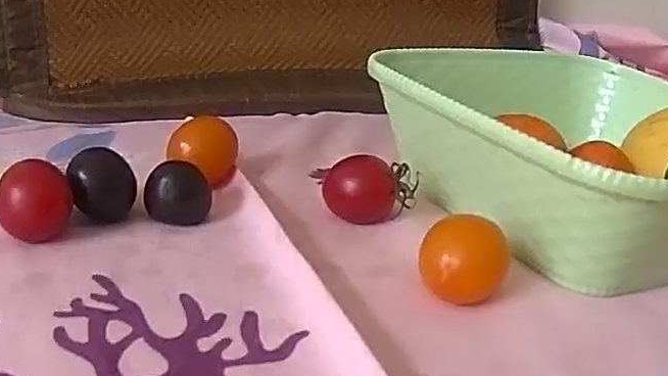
- Packing a shelf left to right in the order shown in the photo, does the small orange round tomato at (464, 259) go in before or after the red tomato at (33, 194)?
- After.
- In the horizontal range covered by the small orange round tomato at (464, 259) and the red tomato at (33, 194), is the red tomato at (33, 194) at the left or right end?
- Left.
